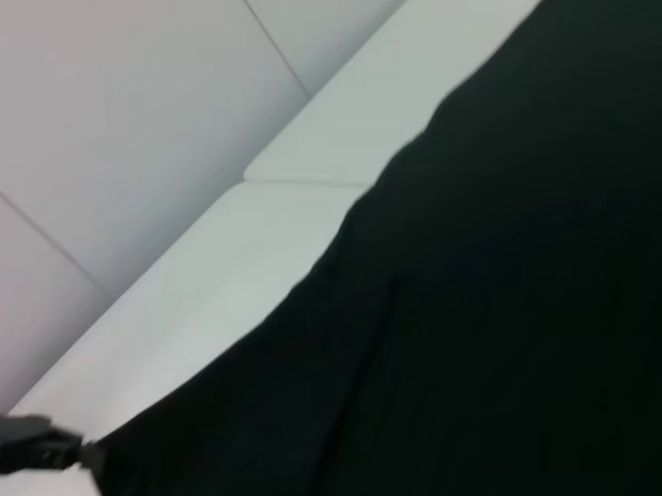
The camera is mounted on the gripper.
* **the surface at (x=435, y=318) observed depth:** 426 millimeters
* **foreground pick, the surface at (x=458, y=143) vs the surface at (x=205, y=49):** the surface at (x=458, y=143)
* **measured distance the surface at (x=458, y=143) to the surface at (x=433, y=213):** 92 millimeters
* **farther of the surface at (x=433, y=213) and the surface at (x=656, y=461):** the surface at (x=433, y=213)
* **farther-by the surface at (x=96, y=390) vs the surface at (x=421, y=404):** 250 millimeters
